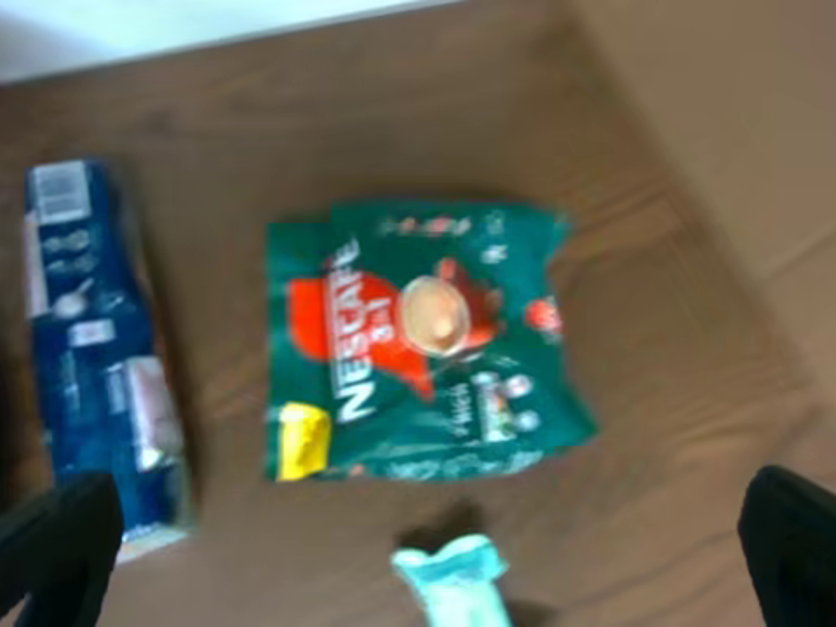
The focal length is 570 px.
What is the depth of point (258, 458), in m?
0.411
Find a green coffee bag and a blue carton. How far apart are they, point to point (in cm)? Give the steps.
Green coffee bag: pixel (427, 340), depth: about 38.8 cm
Blue carton: pixel (93, 331), depth: about 36.3 cm
Gap in the image plane: about 21.6 cm
Depth gap = 38.8 - 36.3 = 2.5 cm
Straight-line distance = sqrt(gap in the image plane^2 + depth gap^2) = sqrt(21.6^2 + 2.5^2) = 21.7 cm
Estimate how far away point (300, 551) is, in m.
0.393
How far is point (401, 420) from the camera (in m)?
0.371
